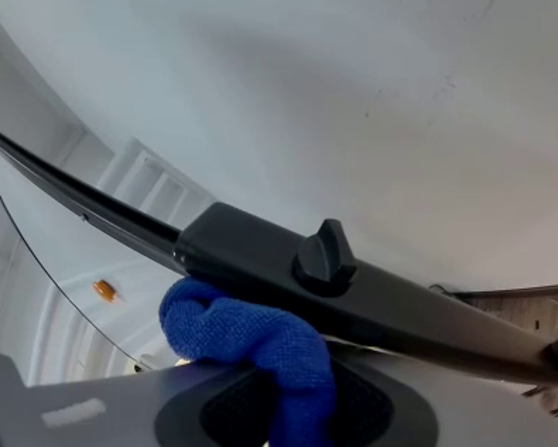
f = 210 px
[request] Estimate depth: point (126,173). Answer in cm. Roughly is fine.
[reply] 94 cm.
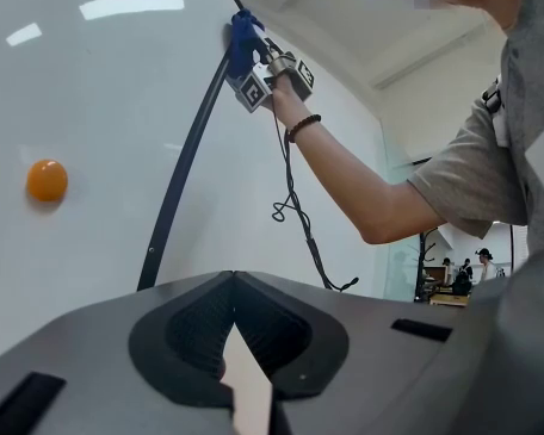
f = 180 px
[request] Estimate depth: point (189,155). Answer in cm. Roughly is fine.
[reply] 21 cm.
